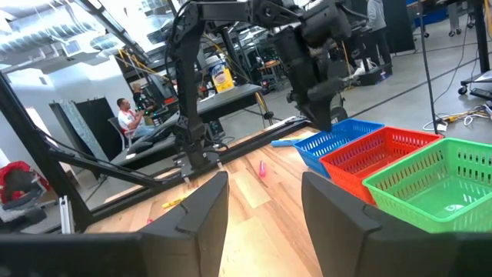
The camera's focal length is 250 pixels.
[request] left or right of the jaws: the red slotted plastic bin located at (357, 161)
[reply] Right.
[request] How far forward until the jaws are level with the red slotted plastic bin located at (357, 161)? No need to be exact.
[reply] 32 centimetres.
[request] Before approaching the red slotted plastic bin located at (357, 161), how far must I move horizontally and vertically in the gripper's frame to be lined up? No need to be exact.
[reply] 20 centimetres right and 14 centimetres down.
